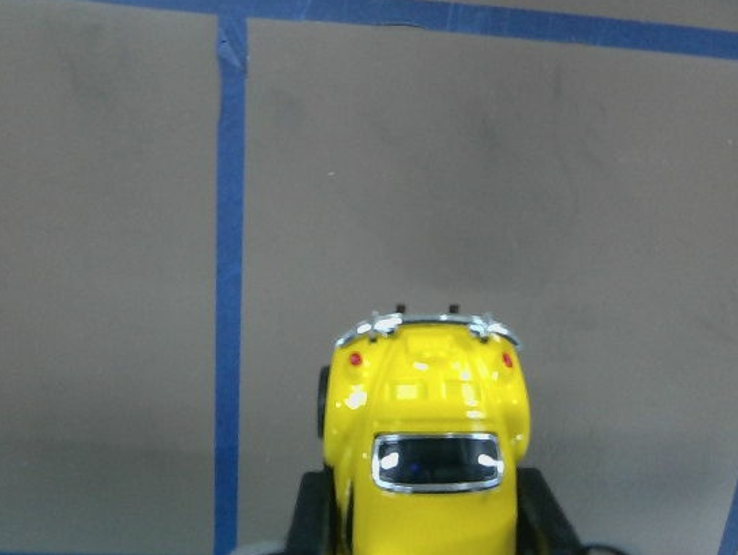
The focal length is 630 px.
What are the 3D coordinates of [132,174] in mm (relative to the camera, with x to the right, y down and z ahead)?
(-88, -38, 237)

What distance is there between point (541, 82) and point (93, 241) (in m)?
0.181

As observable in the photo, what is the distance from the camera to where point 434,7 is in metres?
0.227

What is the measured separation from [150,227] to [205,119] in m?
0.047

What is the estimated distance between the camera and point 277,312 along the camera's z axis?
0.840 feet

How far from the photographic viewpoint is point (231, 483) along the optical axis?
0.908 ft

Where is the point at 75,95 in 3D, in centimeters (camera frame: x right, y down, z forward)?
(-10.6, -6.5, 22.8)

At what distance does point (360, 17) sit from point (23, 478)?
0.234 m

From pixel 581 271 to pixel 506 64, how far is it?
8.8 cm

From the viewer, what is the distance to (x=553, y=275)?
0.259 meters

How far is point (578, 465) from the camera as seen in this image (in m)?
0.285

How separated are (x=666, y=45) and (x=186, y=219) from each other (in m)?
0.193

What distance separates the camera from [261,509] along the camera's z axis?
281mm

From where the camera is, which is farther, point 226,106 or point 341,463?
point 226,106

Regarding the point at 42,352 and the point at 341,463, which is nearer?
the point at 341,463

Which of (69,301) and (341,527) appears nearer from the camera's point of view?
(341,527)

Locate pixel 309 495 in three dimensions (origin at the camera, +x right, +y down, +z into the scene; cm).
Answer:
(-1.3, 4.8, 13.9)

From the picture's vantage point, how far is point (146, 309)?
0.252 metres

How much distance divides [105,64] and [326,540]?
18.3 centimetres

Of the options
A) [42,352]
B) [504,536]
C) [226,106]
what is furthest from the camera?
[42,352]

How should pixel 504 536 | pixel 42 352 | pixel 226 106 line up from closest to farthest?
pixel 504 536, pixel 226 106, pixel 42 352

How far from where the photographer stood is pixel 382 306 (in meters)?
0.258

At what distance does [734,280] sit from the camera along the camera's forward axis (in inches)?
10.40
